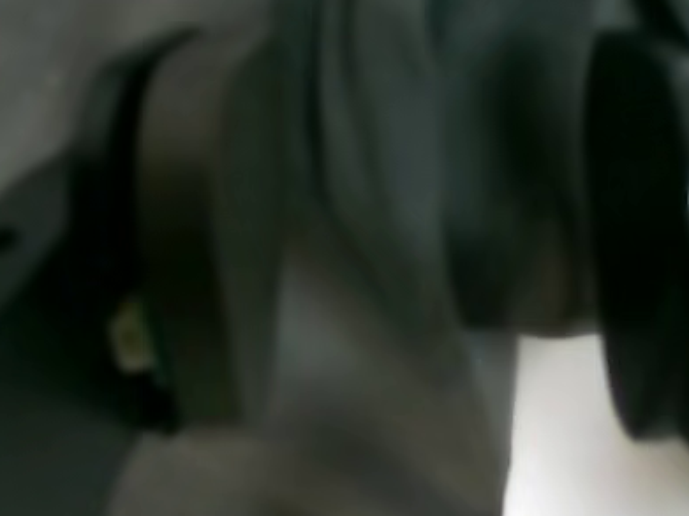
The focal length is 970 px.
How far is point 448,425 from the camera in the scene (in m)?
0.146

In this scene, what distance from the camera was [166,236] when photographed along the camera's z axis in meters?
0.089

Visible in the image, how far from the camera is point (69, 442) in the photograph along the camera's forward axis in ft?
0.289

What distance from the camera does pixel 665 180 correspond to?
0.088 metres

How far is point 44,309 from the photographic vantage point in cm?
8.3
